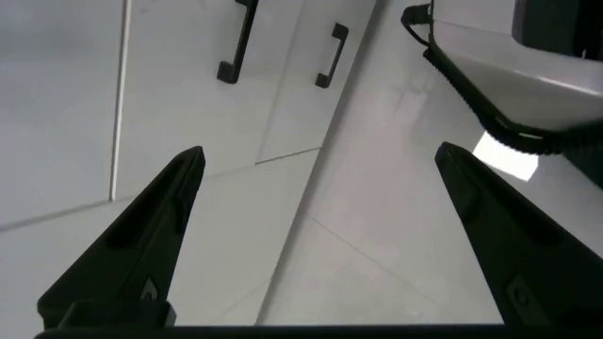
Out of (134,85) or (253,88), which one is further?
(253,88)

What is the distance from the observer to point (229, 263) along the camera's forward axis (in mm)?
512

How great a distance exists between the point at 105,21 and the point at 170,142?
0.124 m

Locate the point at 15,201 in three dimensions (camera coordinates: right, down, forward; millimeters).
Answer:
(-228, 21, 241)

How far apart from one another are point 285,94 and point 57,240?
0.983ft

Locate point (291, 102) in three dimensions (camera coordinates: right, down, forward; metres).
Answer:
(-0.014, -0.105, 0.437)

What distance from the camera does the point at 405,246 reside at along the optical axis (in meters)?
0.721

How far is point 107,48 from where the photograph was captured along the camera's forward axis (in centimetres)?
24.0

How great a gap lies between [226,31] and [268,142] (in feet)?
0.552

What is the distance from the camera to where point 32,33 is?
0.203 metres

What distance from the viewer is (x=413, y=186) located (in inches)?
26.87

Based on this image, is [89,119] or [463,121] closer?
[89,119]

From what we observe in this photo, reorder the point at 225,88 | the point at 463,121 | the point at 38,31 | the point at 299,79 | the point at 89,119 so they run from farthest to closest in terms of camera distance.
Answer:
1. the point at 463,121
2. the point at 299,79
3. the point at 225,88
4. the point at 89,119
5. the point at 38,31

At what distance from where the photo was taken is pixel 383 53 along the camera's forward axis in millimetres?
647

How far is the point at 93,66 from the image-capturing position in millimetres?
238

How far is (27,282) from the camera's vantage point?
0.278 metres

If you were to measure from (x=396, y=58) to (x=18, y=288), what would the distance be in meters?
0.675

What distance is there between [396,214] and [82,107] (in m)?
0.634

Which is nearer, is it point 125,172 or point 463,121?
point 125,172

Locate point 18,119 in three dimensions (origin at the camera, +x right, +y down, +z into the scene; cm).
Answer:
(-20.4, -4.1, 21.9)

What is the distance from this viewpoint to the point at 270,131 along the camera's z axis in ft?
1.422

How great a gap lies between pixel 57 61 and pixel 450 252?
73.3 centimetres

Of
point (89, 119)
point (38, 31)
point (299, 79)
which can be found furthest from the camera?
point (299, 79)
